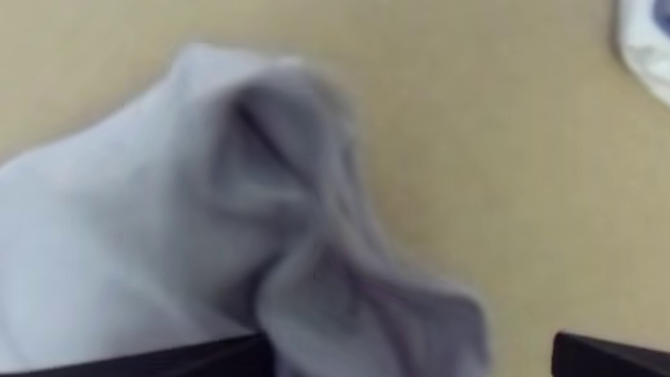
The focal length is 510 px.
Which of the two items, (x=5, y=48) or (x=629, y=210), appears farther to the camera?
(x=629, y=210)

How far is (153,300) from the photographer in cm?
17.3

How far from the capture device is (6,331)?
17.3 centimetres

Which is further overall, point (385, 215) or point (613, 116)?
point (613, 116)

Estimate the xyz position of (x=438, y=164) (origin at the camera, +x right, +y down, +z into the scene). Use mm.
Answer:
(55, -13, 269)

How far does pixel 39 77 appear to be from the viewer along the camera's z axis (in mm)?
225

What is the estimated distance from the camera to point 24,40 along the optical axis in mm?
226

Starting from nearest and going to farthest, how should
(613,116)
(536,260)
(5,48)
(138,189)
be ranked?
(138,189), (5,48), (536,260), (613,116)

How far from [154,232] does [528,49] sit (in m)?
0.25

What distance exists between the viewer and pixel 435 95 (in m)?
0.28

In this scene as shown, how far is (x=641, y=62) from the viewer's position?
0.31 metres

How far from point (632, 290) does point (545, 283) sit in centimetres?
7.4

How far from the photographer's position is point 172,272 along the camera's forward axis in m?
0.18

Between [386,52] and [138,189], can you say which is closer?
[138,189]

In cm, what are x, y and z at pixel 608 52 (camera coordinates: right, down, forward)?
(19.5, -10.3, 32.4)

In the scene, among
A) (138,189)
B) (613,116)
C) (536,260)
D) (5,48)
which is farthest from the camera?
(613,116)

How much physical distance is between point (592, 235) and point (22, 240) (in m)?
0.31

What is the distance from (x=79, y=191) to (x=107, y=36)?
9.6cm

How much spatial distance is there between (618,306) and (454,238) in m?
0.13

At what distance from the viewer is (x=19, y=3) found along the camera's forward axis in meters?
0.23

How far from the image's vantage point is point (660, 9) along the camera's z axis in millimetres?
291

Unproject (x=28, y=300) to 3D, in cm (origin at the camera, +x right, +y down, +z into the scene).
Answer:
(-12.5, 4.2, 17.5)

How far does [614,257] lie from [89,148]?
0.983 feet
